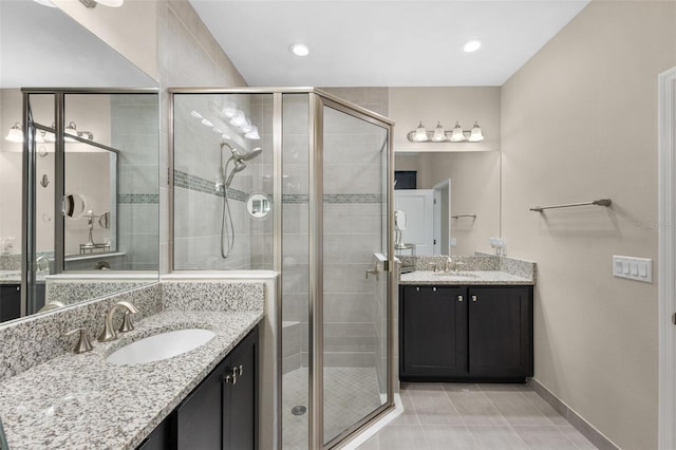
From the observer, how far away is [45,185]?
1050 mm

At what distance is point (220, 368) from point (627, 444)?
2.17 m

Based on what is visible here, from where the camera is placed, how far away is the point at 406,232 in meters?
2.93

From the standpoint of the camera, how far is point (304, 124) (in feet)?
5.80

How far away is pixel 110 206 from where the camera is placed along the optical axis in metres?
1.37

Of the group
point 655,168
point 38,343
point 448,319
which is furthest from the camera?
point 448,319

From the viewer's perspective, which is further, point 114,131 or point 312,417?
point 312,417

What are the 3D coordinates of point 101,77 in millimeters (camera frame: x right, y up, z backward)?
(-986, 615, -1303)

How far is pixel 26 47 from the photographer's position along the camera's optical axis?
3.23ft

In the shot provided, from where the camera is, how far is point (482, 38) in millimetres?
2291

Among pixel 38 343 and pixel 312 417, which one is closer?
pixel 38 343

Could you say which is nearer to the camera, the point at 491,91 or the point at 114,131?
the point at 114,131

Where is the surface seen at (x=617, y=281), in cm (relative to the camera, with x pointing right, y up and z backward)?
(156, -31, -174)

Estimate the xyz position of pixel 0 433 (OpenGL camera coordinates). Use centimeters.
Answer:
(-46, -28, -43)

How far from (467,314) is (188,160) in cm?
235

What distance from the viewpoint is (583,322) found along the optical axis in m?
1.99

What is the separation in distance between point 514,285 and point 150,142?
274 cm

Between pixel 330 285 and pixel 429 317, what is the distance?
1112mm

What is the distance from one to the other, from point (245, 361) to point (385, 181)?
1453mm

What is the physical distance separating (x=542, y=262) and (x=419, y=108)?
1.76 meters

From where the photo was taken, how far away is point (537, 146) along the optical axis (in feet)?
8.07

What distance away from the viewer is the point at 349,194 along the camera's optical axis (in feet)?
6.60

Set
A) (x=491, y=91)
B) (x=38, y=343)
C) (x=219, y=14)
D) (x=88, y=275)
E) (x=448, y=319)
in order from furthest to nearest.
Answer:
(x=491, y=91), (x=448, y=319), (x=219, y=14), (x=88, y=275), (x=38, y=343)
